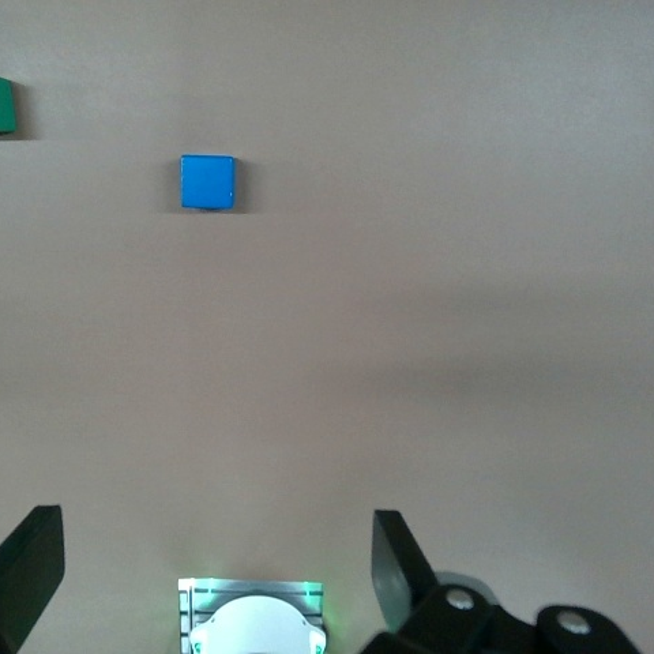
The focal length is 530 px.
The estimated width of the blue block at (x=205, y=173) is 5.0cm.
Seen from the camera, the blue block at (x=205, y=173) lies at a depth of 51.0cm.
